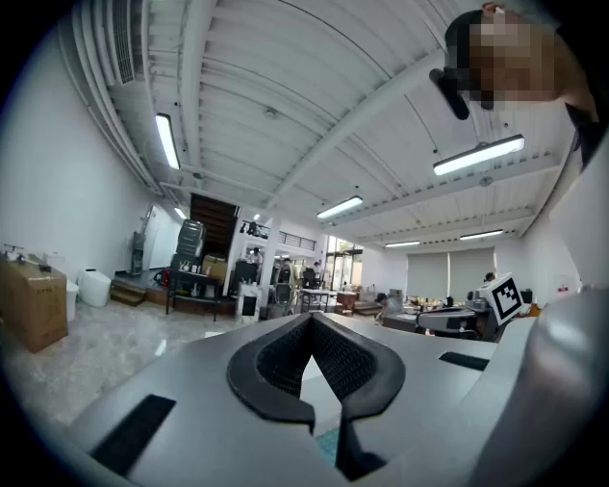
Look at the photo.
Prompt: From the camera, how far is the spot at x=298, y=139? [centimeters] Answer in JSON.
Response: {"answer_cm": 163.2}

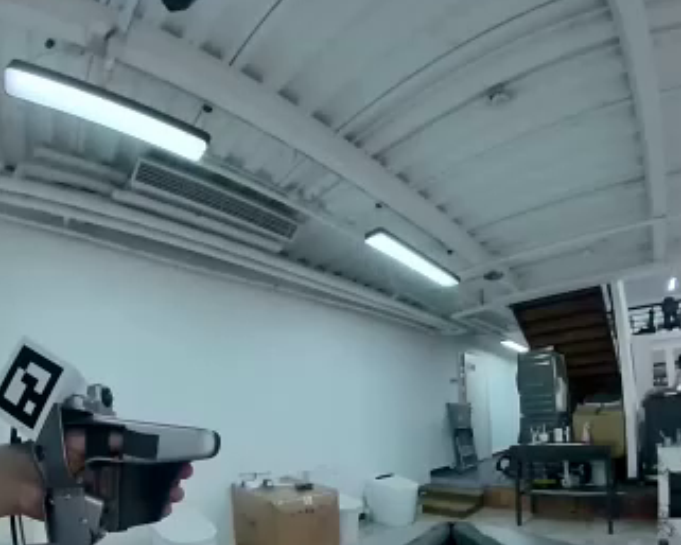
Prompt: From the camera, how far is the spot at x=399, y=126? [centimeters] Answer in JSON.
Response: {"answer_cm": 195.1}

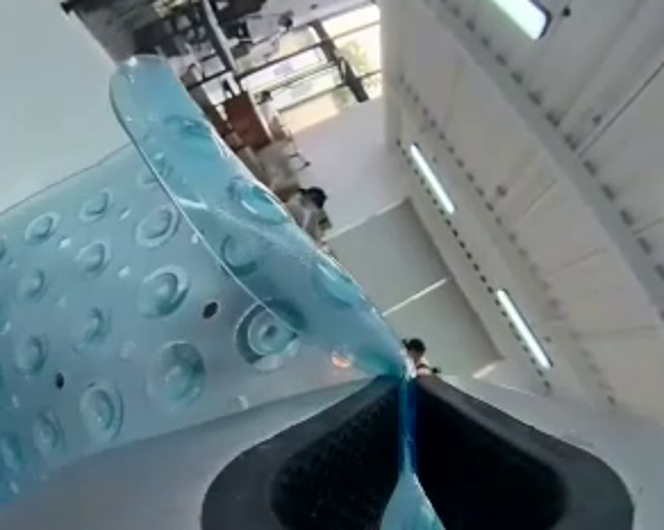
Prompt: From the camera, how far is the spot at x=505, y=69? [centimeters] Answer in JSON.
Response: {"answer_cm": 225.0}

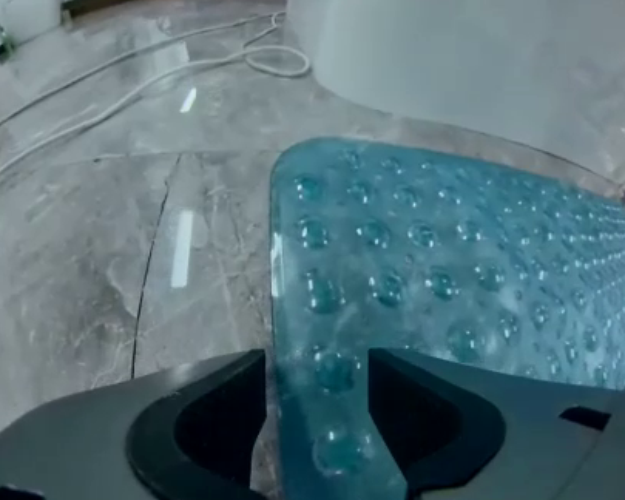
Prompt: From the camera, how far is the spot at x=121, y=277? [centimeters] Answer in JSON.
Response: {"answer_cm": 11.9}

